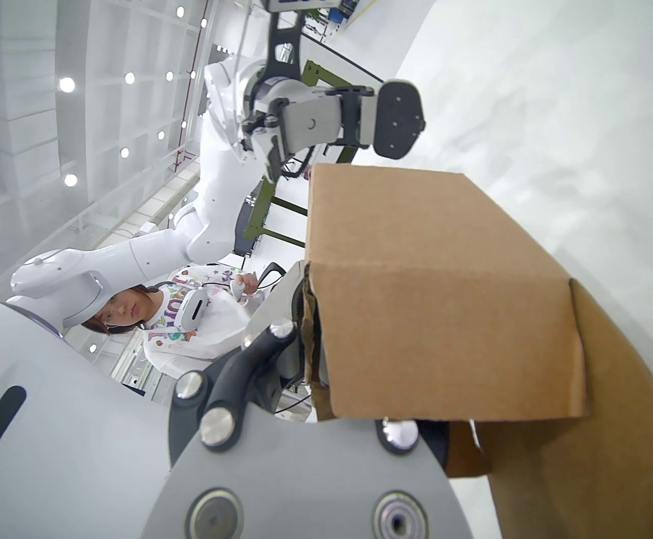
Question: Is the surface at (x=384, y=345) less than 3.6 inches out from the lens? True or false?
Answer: True.

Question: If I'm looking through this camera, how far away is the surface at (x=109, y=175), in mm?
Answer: 4539

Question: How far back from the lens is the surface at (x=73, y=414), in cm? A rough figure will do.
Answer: 29

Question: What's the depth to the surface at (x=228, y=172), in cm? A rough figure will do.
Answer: 37

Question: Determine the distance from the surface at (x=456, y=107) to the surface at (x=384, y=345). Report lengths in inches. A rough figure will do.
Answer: 13

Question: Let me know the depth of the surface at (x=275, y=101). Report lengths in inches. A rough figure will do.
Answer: 7

